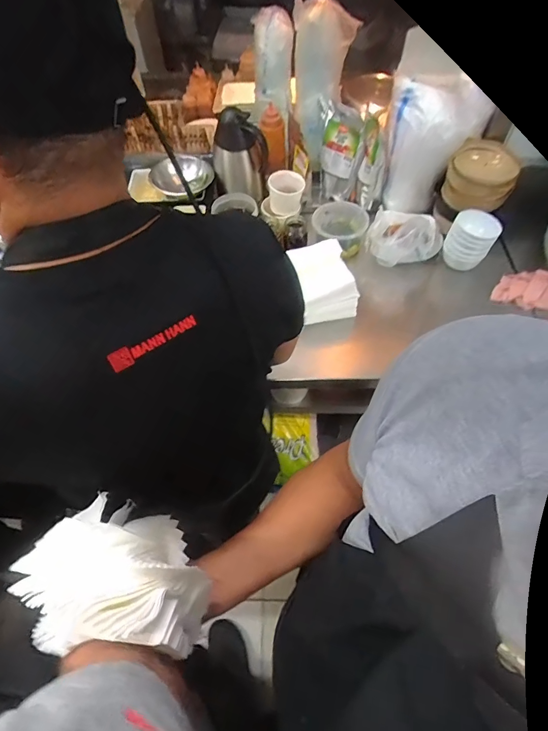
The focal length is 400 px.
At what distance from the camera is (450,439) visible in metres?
0.26

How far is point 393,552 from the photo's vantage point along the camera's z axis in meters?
0.27

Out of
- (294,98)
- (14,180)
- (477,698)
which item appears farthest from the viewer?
(294,98)

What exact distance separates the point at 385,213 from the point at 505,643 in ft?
3.31

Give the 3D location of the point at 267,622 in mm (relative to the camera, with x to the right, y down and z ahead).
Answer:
(-23, 857, 1331)

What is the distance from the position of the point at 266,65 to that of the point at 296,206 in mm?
314

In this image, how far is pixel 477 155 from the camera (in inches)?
37.61

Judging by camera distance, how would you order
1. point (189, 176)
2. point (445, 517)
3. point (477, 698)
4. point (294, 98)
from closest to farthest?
point (477, 698)
point (445, 517)
point (294, 98)
point (189, 176)

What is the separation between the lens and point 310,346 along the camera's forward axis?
3.327 feet

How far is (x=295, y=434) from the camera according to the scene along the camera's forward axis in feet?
4.43

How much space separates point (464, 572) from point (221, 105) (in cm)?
138.5

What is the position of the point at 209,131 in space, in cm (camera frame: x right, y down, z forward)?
(-17.4, -62.9, 107.4)

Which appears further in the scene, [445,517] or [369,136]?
[369,136]

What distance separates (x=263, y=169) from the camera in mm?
1094

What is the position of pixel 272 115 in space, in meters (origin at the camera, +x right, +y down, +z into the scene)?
(-0.005, -0.647, 1.033)

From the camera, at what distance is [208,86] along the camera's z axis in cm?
133.5

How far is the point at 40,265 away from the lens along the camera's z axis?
1.126 ft

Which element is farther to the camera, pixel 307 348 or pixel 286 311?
pixel 307 348

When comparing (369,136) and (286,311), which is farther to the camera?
(369,136)

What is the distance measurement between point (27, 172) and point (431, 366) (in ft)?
1.06

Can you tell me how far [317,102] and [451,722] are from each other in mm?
1121

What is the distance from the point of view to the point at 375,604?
0.28 m

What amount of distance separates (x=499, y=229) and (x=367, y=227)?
0.30 m
